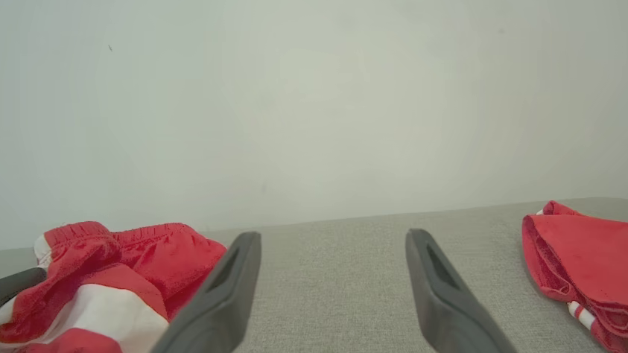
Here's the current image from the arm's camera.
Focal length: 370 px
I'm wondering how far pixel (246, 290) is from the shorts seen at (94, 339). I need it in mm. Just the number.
165
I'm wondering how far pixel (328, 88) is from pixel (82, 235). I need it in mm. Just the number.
379
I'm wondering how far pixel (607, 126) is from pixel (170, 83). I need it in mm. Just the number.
653
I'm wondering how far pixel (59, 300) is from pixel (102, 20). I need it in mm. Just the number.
465
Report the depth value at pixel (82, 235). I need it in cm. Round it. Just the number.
26
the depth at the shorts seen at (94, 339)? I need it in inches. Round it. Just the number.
8
